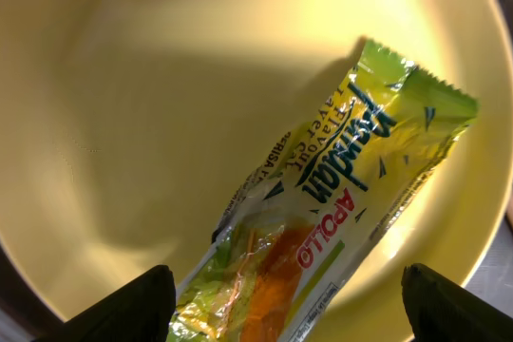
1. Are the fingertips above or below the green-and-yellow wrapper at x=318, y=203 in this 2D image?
below
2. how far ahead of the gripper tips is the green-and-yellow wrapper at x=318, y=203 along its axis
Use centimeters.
2.4 centimeters
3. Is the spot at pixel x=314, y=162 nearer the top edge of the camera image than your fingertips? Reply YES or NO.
YES
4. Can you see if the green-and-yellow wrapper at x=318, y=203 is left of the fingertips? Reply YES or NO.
NO
